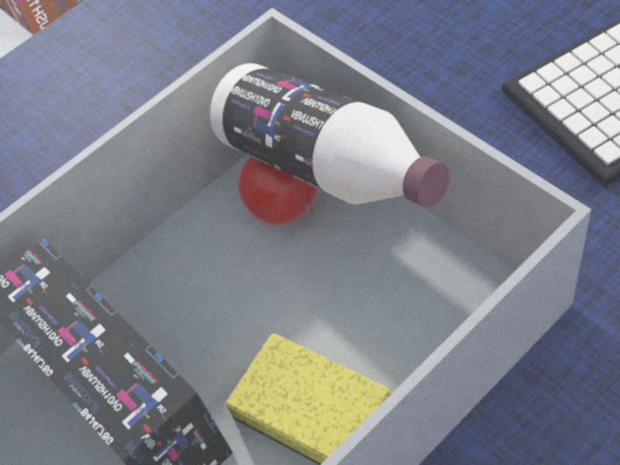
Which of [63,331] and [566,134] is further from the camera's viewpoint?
[566,134]

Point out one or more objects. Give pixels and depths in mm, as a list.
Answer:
- box [105,365]: 567 mm
- bottle [322,138]: 592 mm

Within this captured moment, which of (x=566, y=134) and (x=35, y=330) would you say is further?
(x=566, y=134)

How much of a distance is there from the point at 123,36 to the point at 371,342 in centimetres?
42.7

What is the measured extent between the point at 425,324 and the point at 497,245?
80mm

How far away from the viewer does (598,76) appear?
0.764m

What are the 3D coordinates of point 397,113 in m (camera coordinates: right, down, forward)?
(0.063, -0.087, 0.657)

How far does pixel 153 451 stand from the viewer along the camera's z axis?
0.549 meters

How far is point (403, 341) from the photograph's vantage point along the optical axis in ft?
2.171

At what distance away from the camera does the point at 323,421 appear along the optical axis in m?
0.608

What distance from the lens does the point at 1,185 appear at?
2.646 feet

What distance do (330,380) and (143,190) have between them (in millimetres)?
219

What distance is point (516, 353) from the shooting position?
62.9 centimetres

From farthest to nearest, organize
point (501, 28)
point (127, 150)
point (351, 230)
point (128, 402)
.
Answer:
point (501, 28)
point (351, 230)
point (127, 150)
point (128, 402)

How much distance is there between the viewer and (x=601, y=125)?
73.1 cm

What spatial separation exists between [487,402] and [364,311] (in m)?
0.113

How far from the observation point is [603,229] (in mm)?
695

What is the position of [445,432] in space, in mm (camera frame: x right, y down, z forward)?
(92, 136, 614)
